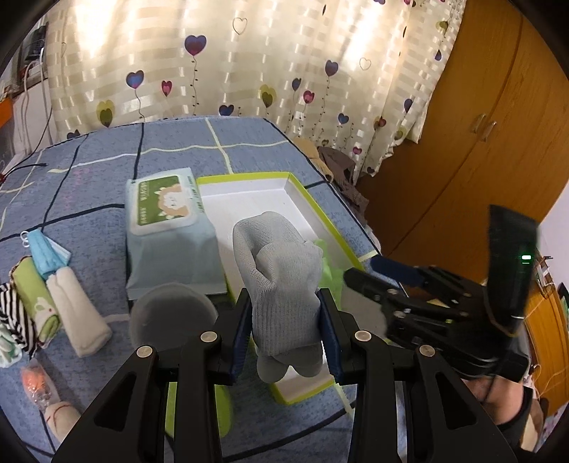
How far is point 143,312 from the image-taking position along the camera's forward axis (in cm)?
13.0

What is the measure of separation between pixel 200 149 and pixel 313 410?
1.466ft

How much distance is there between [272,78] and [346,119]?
1.256 feet

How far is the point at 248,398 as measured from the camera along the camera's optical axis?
0.156 m

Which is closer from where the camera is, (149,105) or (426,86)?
(149,105)

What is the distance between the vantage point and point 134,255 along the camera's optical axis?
15.8 cm

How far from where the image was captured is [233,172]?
0.352 meters

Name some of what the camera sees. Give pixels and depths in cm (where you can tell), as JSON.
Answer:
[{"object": "striped cloth", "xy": [12, 321]}, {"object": "white rolled towel", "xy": [80, 317]}, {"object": "grey sock", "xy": [281, 271], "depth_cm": 9.4}, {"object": "blue bedspread", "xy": [107, 167], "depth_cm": 28.2}, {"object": "grey round lid", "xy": [174, 317], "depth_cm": 14.0}, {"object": "green roll", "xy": [34, 296]}]

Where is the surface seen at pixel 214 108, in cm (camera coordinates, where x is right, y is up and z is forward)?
(-19.7, 37.6, 52.9)

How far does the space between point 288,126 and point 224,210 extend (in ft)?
1.771

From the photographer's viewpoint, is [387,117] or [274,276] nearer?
[274,276]

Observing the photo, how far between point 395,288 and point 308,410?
0.455ft

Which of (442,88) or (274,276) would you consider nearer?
(274,276)

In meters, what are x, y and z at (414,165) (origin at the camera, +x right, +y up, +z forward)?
(0.579, 0.323, 0.799)

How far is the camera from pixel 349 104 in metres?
0.715

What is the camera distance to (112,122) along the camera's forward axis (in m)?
0.362

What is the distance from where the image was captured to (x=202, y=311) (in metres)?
0.149

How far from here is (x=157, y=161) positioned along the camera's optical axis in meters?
0.323
